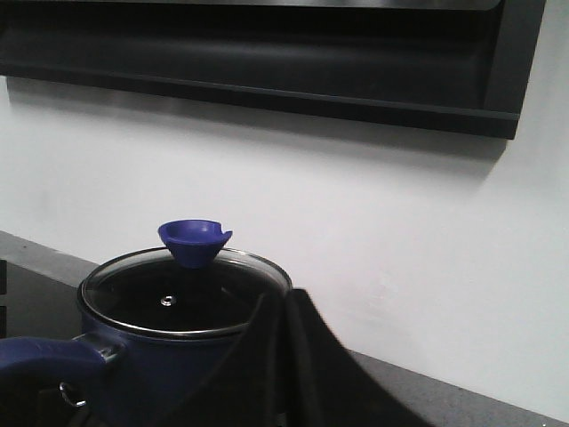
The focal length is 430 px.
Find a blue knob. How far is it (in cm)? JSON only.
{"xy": [194, 241], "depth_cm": 37.7}
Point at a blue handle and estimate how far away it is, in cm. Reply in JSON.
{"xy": [44, 357], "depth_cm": 25.0}
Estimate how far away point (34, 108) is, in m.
0.80
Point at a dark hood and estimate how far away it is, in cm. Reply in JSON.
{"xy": [268, 53], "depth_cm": 56.6}
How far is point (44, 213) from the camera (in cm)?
82.2
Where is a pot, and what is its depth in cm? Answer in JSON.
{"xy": [152, 374], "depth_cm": 29.5}
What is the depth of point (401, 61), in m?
0.50
